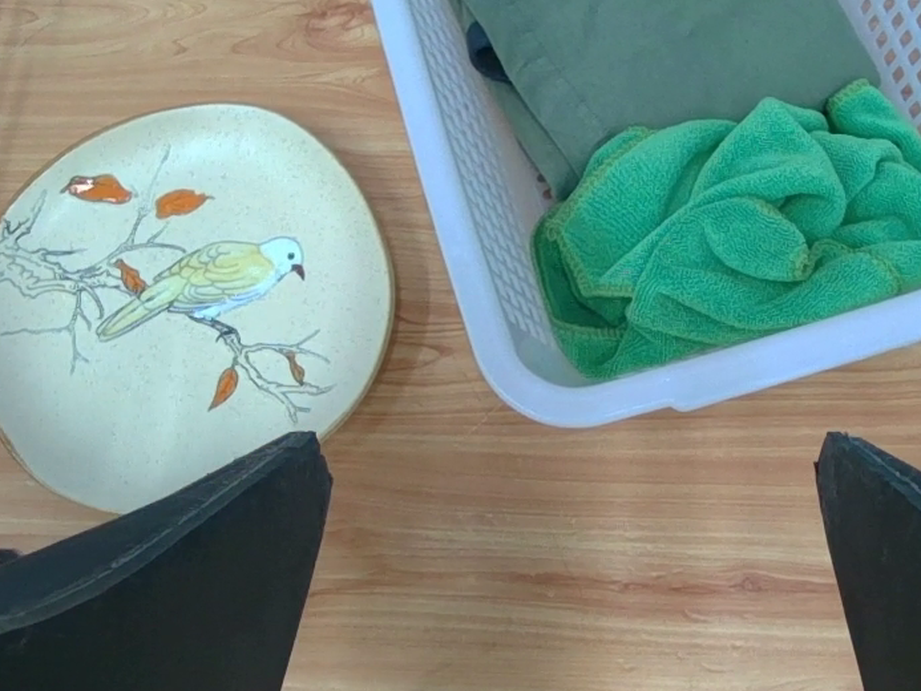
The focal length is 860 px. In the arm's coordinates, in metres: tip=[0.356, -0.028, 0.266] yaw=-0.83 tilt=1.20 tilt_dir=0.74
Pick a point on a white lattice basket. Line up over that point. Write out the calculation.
White lattice basket: at (855, 330)
Where the gripper would land: (582, 565)
Error right in the picture ≈ 0.097 m
Error up in the picture ≈ 0.072 m
Picture right, in the arm's axes = (cos(yaw), sin(yaw)) = (cos(-0.83), sin(-0.83)) = (0.675, -0.738)
Picture up, in the arm's axes = (-sin(yaw), cos(yaw)) = (0.738, 0.675)
Move = error right × picture right + error up × picture up = 0.097 × (0.675, -0.738) + 0.072 × (0.738, 0.675) = (0.119, -0.023) m
Goal = tip + move = (0.356, -0.028) + (0.119, -0.023) = (0.475, -0.051) m
Distance to move = √(0.119² + (-0.023)²) = 0.121 m
Lined up to begin with (within 0.02 m)? 0.121 ≥ 0.02, so no
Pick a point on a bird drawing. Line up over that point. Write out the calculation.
Bird drawing: at (161, 299)
Where the gripper would land: (582, 565)
Error right in the picture ≈ -0.204 m
Error up in the picture ≈ 0.125 m
Picture right, in the arm's axes = (cos(yaw), sin(yaw)) = (cos(-0.83), sin(-0.83)) = (0.675, -0.738)
Picture up, in the arm's axes = (-sin(yaw), cos(yaw)) = (0.738, 0.675)
Move = error right × picture right + error up × picture up = -0.204 × (0.675, -0.738) + 0.125 × (0.738, 0.675) = (-0.045, 0.235) m
Goal = tip + move = (0.356, -0.028) + (-0.045, 0.235) = (0.311, 0.207) m
Distance to move = √((-0.045)² + 0.235²) = 0.239 m
Lined up to begin with (within 0.02 m)? 0.239 ≥ 0.02, so no
